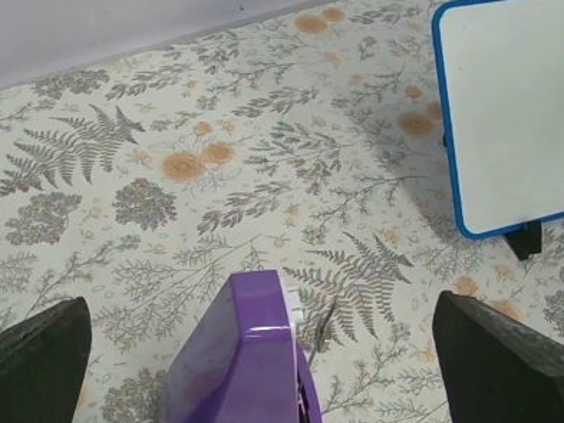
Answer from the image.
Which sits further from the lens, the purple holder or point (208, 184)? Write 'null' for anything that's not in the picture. Point (208, 184).
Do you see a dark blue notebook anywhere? No.
